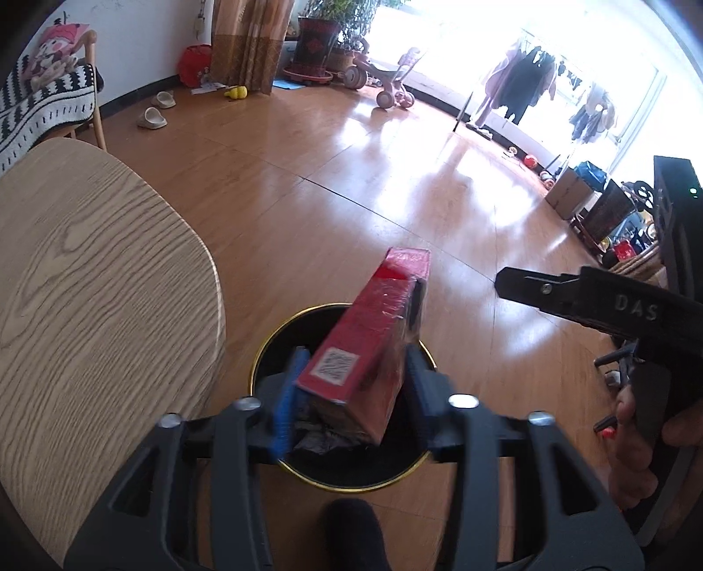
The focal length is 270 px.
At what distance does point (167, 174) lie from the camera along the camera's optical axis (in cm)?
76.0

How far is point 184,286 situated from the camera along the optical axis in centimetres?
11.8

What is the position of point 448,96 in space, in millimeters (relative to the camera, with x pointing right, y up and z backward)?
(1024, 2024, -2241)

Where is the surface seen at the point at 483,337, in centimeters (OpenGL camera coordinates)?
(39.7, -15.7, -74.5)

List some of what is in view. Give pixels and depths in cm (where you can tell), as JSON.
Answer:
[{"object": "round black bin", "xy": [257, 373]}, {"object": "pale wooden table", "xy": [88, 285]}, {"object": "red box", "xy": [369, 334], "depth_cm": 10.4}]

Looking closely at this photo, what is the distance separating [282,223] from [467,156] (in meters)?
1.560

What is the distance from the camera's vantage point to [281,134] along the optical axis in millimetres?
1097

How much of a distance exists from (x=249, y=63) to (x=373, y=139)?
3.261ft

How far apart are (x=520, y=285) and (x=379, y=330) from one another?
0.288 feet

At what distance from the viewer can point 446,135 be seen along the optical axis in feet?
5.948

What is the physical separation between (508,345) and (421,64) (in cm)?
286.2

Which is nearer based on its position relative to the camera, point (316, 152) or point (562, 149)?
point (316, 152)

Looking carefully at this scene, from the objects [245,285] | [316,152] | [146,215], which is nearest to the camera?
[146,215]

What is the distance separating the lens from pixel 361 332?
0.344ft

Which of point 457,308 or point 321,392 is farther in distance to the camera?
point 457,308

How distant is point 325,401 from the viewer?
0.279 feet

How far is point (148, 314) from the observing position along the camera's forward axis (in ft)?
0.340

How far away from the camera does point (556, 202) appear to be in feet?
5.824
